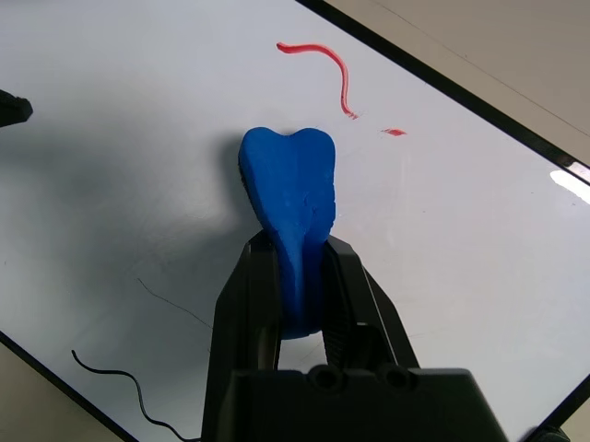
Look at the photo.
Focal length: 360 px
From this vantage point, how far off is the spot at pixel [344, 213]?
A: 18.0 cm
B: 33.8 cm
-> A: 18.0 cm
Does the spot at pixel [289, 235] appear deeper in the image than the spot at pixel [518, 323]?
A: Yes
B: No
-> B: No
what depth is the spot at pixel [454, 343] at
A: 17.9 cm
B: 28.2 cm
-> A: 17.9 cm
